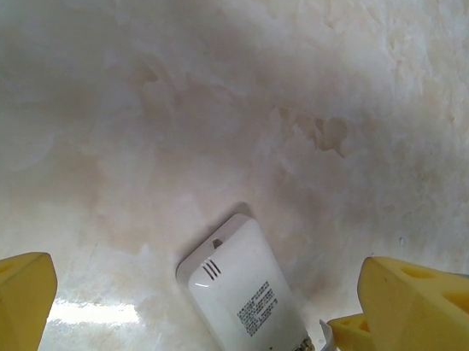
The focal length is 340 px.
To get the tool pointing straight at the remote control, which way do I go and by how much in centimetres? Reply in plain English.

In the plane at right angles to the fingers, the tool must move to align with the remote control by 2.0 centimetres right and 7.7 centimetres down.

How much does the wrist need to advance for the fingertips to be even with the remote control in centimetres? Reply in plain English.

For the fingertips to be even with the remote control, the arm must advance 6.0 centimetres.

